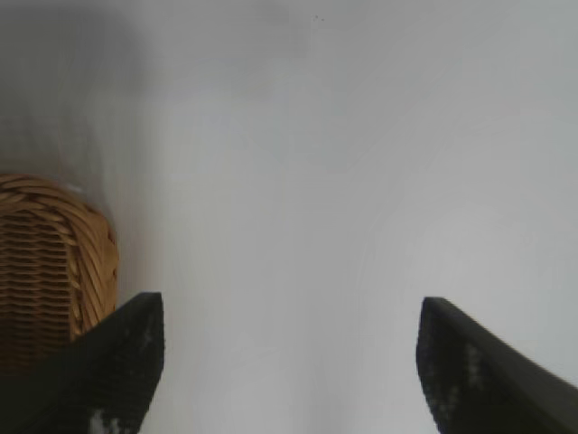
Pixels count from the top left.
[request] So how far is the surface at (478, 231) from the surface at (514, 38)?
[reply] 11.5 cm
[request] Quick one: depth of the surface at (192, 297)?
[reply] 31.0 cm
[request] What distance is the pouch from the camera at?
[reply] I'd need a view that shows the pouch, and this one doesn't.
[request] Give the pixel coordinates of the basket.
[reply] (54, 272)
